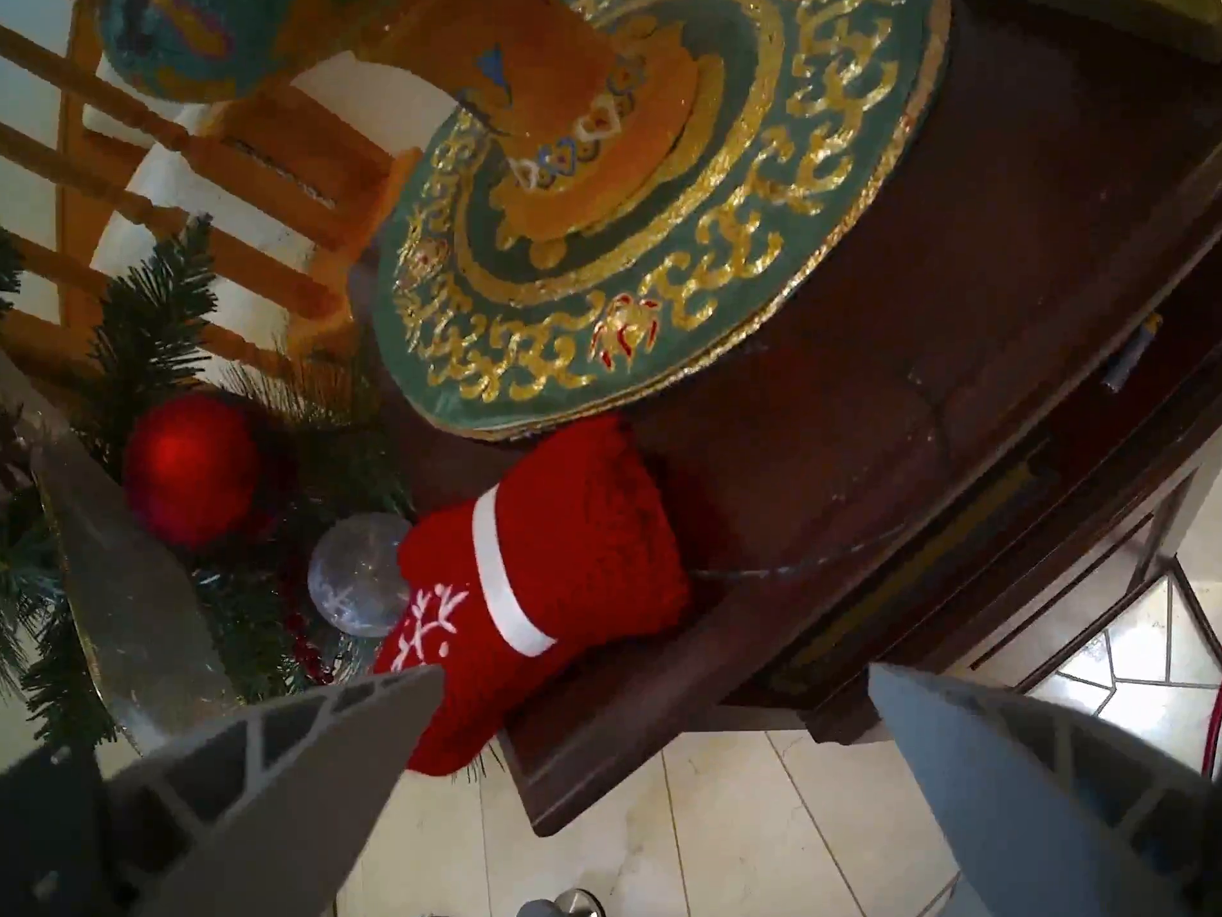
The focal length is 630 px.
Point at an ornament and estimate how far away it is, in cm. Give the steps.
Pixel: (355, 583)
Edges: (356, 635), (360, 513)
Size in pixels = sqrt((360 - 356)^2 + (635 - 513)^2) = 122 px
Real size ≈ 7.3 cm
Depth = focal length * real size / size in pixels = 630 * 7.3 / 122 = 37.7 cm
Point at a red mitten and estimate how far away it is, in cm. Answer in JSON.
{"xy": [556, 565], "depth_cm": 13.2}
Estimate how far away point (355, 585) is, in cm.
36.1
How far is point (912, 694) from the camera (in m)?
0.093
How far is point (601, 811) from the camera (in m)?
0.946
